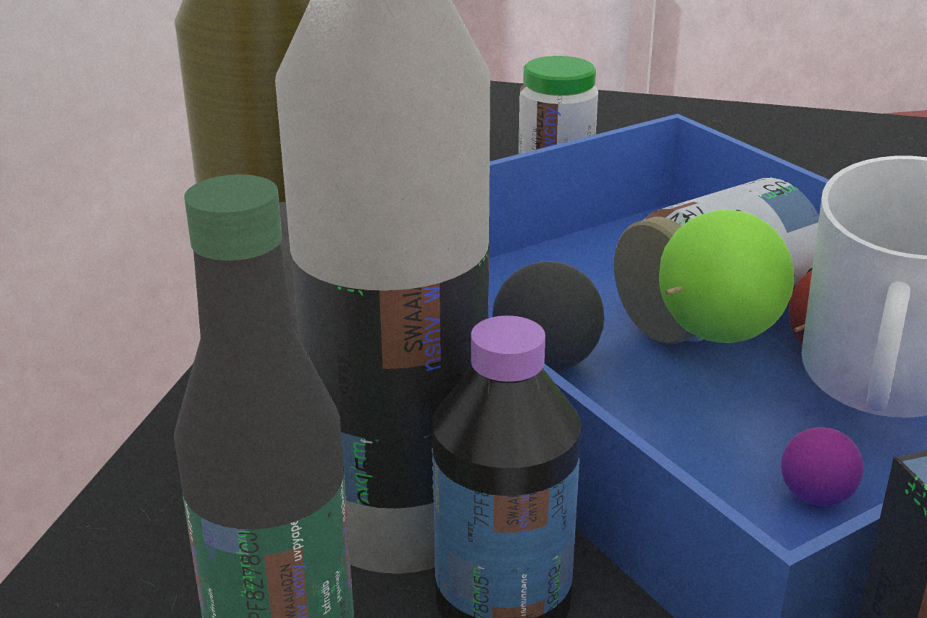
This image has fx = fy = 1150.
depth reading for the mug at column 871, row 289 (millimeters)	557
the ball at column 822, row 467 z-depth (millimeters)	566
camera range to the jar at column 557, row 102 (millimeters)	893
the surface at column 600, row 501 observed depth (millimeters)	552
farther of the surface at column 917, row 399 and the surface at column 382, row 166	surface at column 917, row 399
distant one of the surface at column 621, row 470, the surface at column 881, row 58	surface at column 881, row 58
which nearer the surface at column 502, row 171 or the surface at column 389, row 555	surface at column 389, row 555
